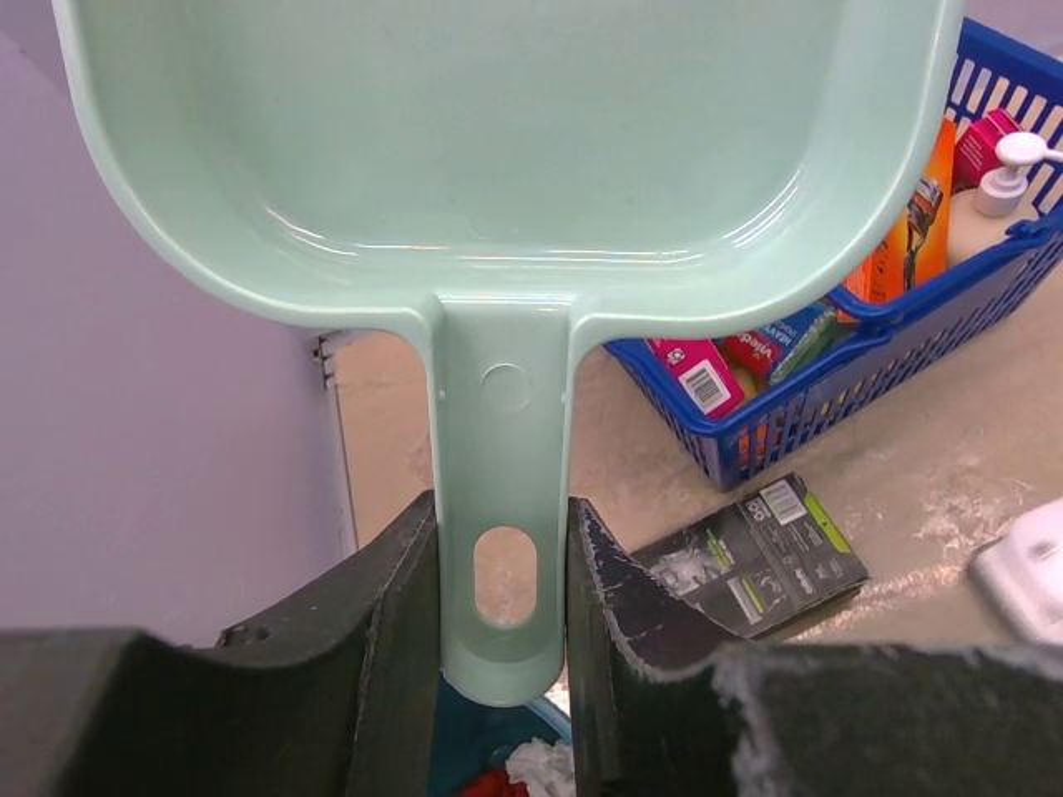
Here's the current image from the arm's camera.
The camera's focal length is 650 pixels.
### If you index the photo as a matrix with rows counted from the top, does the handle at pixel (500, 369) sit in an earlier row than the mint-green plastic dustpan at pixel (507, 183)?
no

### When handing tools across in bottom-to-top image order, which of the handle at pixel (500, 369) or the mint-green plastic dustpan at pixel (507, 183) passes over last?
the mint-green plastic dustpan

